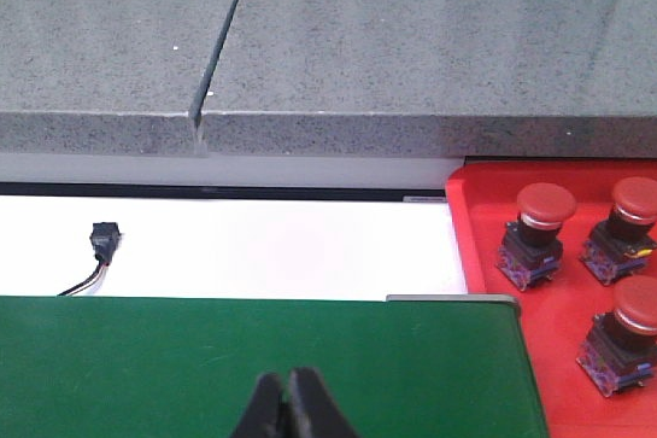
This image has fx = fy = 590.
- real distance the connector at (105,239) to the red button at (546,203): 33.4 centimetres
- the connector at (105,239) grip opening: 2.3 centimetres
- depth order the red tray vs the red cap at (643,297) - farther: the red tray
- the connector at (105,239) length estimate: 3.4 centimetres
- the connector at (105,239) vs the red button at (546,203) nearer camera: the red button
